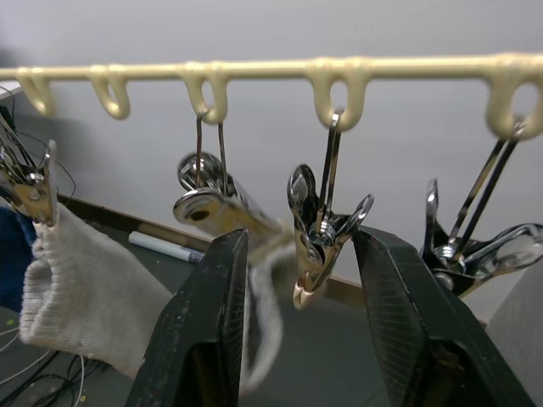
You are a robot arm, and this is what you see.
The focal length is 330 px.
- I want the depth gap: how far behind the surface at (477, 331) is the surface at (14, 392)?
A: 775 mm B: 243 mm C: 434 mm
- A
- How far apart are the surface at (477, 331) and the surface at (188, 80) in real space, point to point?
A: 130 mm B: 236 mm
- A
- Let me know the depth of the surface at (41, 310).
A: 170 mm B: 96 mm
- A
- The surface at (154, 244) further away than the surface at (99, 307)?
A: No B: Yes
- B
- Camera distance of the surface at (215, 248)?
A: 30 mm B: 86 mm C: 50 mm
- B
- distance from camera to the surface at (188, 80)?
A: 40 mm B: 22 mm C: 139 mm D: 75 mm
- C
